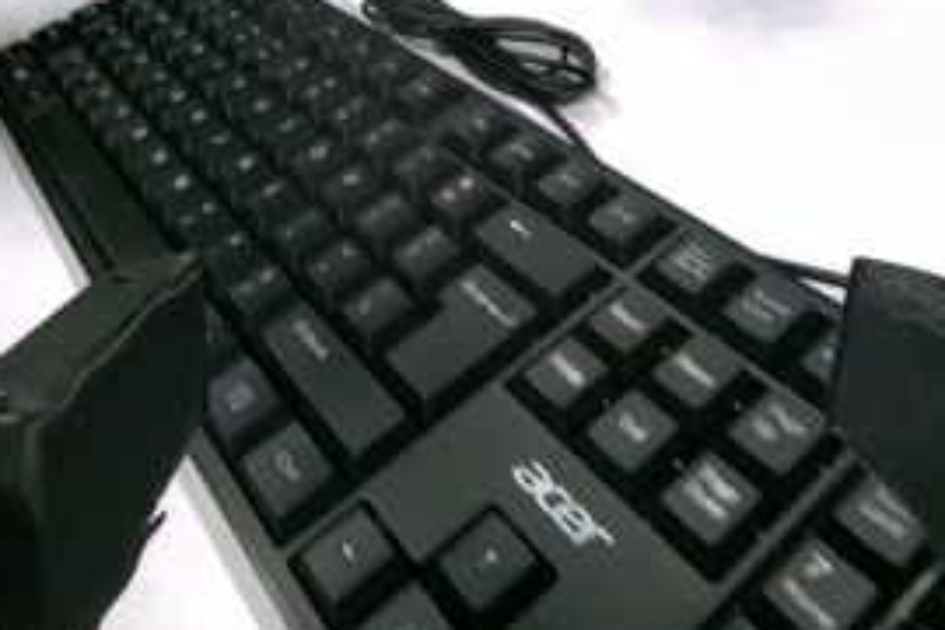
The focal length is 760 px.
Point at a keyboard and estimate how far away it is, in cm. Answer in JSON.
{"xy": [526, 463], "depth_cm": 15.3}
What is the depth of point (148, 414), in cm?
7.5
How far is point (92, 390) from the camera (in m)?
0.065
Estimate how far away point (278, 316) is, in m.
0.193
